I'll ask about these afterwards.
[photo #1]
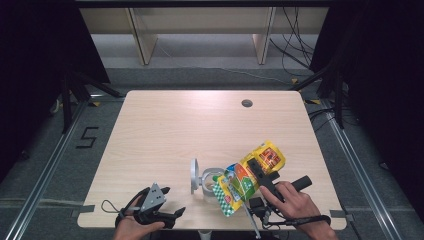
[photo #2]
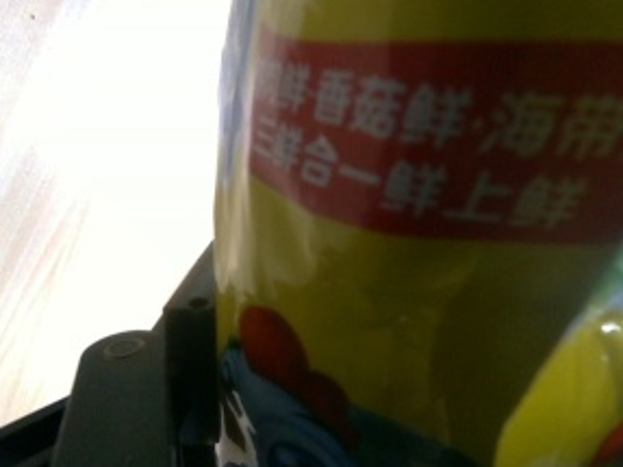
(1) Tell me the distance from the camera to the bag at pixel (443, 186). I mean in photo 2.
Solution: 4.7 centimeters
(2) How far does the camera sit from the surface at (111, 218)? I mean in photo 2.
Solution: 29.0 centimeters
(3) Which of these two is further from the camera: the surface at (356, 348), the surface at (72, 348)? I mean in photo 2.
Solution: The surface at (72, 348)
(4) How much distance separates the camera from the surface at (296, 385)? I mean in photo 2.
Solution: 6.2 centimeters
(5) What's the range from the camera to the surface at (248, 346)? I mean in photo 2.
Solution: 6.7 centimeters
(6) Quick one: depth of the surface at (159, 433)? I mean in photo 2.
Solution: 6.0 centimeters
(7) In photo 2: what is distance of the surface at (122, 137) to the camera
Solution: 27.0 centimeters
